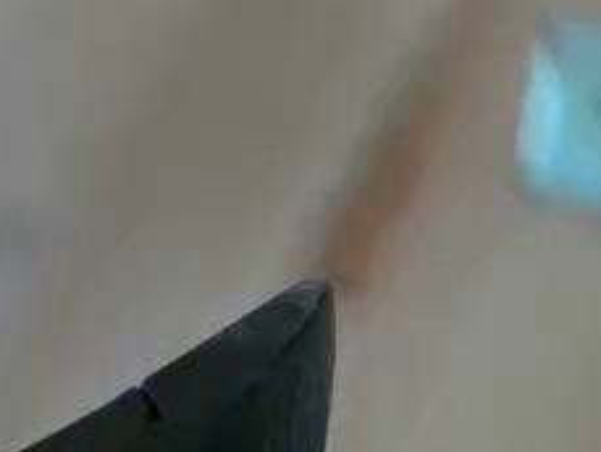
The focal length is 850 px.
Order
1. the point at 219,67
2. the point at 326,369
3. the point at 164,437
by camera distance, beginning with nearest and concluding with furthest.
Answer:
the point at 164,437 < the point at 326,369 < the point at 219,67

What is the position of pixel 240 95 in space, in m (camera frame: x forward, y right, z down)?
(0.168, -0.011, -0.025)

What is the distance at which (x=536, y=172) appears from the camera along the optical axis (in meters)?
0.17

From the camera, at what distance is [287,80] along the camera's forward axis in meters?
0.17

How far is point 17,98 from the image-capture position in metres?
0.17

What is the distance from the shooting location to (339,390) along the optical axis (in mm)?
180

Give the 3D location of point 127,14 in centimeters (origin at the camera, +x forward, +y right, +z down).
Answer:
(16.5, -3.1, -4.0)

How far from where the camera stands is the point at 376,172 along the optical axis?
0.17 m

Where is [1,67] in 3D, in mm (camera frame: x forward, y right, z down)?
(168, -54, -30)

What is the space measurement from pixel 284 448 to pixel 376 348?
8.7 centimetres

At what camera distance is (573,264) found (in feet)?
0.56

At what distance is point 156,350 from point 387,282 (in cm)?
4.8

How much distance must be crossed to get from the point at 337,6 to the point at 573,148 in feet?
0.18

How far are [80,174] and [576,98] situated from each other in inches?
3.86

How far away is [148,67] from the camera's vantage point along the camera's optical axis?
16.7 cm

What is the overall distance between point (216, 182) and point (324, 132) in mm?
23

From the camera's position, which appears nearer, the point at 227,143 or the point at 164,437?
the point at 164,437

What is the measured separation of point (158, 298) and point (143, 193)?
0.070 feet

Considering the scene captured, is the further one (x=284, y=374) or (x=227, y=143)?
(x=227, y=143)

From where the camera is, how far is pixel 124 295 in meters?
0.18

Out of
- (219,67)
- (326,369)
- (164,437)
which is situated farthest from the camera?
(219,67)

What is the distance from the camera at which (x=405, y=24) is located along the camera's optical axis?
16.3 cm

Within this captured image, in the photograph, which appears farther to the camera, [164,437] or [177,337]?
[177,337]
